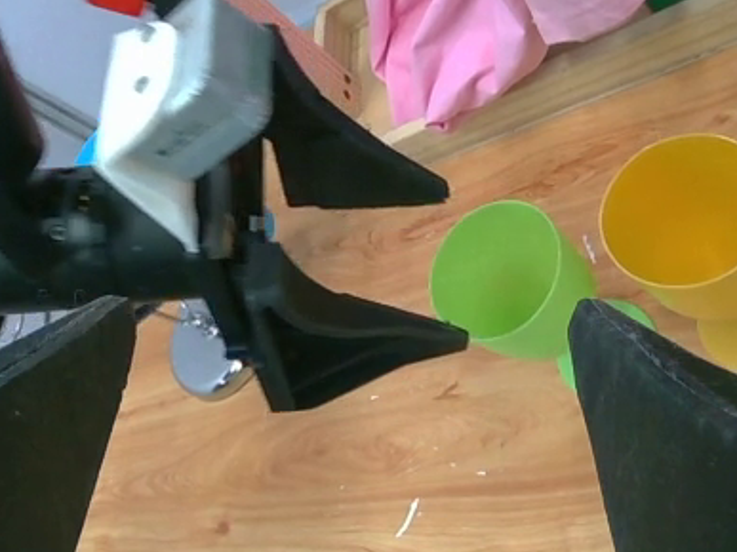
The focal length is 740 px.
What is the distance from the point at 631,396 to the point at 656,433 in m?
0.010

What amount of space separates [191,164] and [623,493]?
149mm

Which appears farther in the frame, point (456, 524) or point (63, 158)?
point (63, 158)

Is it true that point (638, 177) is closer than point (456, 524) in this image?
Yes

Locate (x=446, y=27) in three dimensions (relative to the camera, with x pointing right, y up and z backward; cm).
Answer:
(6.3, 20.0, -58.2)

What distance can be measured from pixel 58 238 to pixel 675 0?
0.479 meters

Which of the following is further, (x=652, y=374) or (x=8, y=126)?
(x=8, y=126)

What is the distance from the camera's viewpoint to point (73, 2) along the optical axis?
93.7 centimetres

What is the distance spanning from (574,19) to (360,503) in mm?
406

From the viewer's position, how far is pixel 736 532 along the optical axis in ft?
0.277

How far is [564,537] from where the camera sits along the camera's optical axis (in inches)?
19.82

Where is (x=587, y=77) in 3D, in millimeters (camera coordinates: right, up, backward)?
(177, 161, -585)

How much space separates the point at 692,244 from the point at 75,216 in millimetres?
332

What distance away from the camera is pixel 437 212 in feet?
2.219

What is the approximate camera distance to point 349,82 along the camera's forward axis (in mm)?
785

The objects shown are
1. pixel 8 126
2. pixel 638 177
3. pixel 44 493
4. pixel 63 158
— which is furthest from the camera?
pixel 63 158

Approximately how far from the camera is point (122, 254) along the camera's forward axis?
0.876 feet

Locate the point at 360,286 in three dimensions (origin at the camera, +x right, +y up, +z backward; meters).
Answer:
(-0.007, -0.009, -0.704)

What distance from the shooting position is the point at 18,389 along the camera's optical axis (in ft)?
0.348

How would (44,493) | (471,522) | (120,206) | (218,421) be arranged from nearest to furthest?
(44,493)
(120,206)
(471,522)
(218,421)

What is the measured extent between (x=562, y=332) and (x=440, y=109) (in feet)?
0.826

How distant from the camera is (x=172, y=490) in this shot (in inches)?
30.18

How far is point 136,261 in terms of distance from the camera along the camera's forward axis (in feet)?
0.881
